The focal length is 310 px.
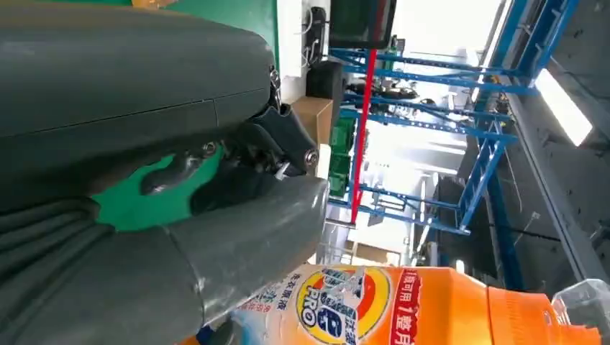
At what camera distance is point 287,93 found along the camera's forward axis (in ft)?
3.25

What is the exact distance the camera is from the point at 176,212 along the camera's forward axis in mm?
555
